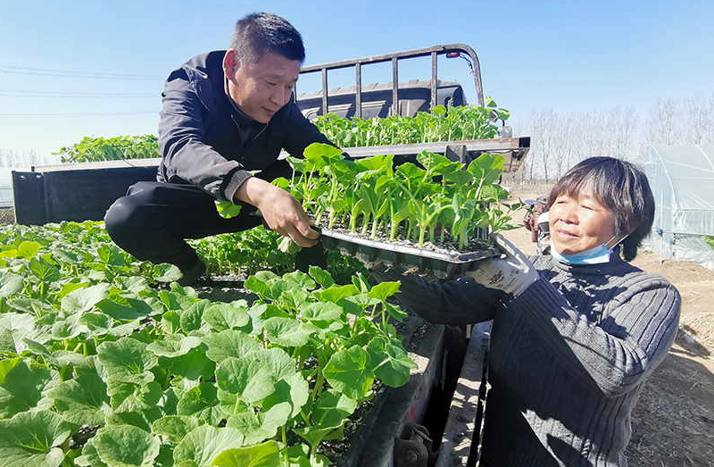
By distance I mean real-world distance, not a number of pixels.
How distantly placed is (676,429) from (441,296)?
6.89ft

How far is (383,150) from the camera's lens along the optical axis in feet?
8.87

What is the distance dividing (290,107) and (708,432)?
3226 mm

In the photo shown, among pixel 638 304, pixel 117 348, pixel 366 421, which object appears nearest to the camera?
pixel 117 348

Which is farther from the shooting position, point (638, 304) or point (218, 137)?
point (218, 137)

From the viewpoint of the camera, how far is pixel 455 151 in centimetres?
225

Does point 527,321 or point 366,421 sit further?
point 527,321

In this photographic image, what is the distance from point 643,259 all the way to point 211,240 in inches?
353

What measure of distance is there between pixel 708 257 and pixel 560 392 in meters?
8.50

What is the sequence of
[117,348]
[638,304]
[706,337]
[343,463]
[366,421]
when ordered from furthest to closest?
[706,337]
[638,304]
[366,421]
[343,463]
[117,348]

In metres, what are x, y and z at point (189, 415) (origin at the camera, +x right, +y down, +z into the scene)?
(-0.29, 0.31, 0.66)

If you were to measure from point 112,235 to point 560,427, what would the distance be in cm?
219

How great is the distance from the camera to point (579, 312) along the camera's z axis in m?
1.31

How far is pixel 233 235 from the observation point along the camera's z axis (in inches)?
112

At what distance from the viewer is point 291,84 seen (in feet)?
6.35

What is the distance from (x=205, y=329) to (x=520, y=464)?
128 cm

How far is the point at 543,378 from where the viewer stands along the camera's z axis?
135cm

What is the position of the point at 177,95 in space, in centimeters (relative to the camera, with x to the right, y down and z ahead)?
(-91, -69, 192)

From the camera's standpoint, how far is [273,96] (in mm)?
1929

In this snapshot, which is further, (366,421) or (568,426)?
(568,426)

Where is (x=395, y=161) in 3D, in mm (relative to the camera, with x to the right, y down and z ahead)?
(281, -532, 2843)

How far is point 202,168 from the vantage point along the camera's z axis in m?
1.43

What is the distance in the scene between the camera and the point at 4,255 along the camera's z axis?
56.0 inches
